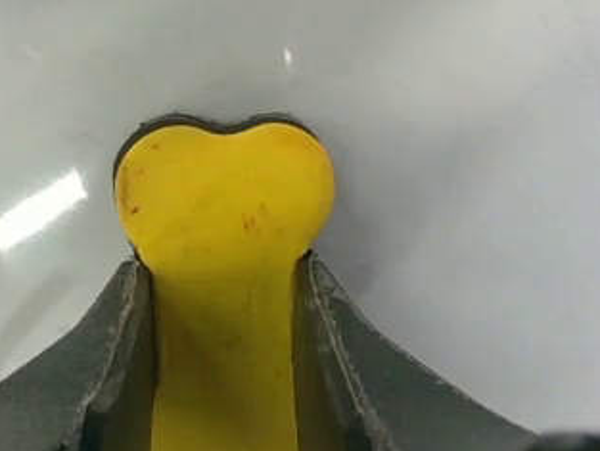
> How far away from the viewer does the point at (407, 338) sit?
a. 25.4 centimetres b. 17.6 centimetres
b
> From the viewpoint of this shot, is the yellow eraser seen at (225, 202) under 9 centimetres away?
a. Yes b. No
b
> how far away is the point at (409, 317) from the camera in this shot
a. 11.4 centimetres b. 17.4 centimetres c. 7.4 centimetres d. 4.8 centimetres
b
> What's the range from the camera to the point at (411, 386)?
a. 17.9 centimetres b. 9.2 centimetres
b
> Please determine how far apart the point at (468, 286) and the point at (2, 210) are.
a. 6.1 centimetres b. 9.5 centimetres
b
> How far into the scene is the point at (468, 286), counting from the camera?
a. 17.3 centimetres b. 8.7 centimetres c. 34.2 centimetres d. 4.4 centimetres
a
